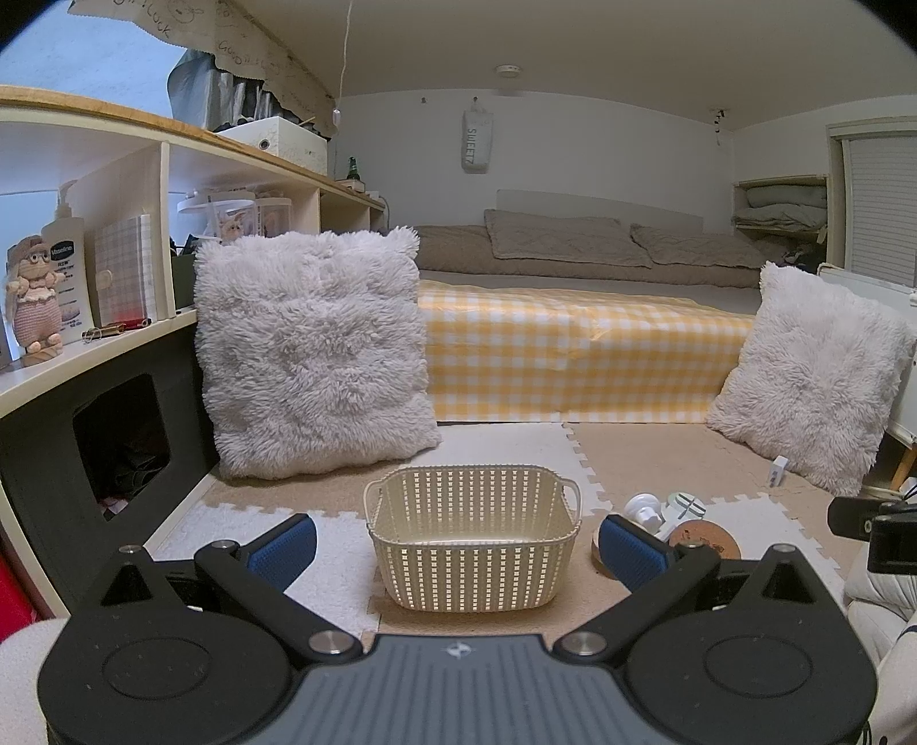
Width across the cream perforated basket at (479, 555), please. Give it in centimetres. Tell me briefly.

Just about 17.5 cm.

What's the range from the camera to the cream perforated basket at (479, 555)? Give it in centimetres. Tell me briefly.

About 35.1 cm from the camera.

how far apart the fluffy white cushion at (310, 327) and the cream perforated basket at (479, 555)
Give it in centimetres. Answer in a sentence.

It comes to 40.0 cm.

